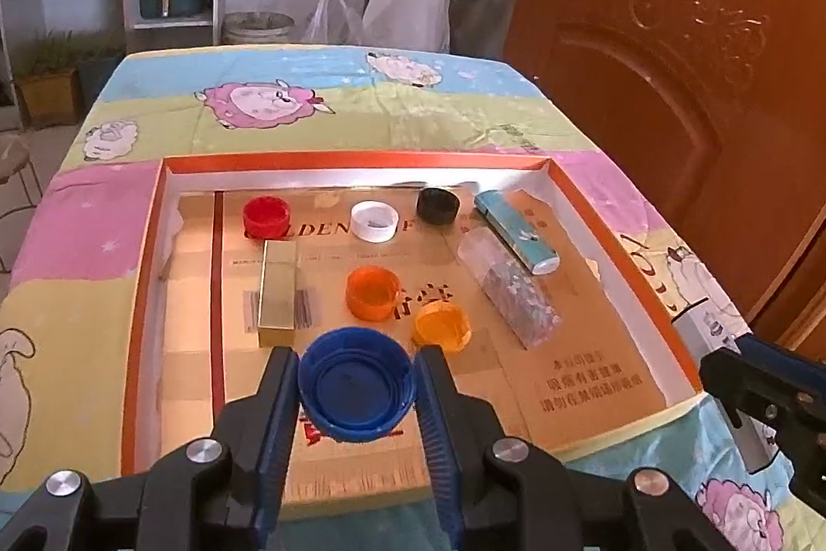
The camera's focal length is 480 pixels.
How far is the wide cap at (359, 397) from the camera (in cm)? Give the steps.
Real size ≈ 3.0 cm
Edges: (347, 327), (367, 442)
Size in pixels = √((367 − 347)² + (442 − 327)²) = 117 px
Depth = focal length × real size ÷ size in pixels = 480 × 3.0 ÷ 117 = 12.3 cm
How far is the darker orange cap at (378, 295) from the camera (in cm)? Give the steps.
Real size ≈ 3.0 cm
Edges: (345, 289), (398, 299)
Size in pixels = √((398 − 345)² + (299 − 289)²) = 54 px
Depth = focal length × real size ÷ size in pixels = 480 × 3.0 ÷ 54 = 26.7 cm
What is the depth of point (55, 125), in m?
1.545
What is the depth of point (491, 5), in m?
1.447
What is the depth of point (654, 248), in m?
0.352
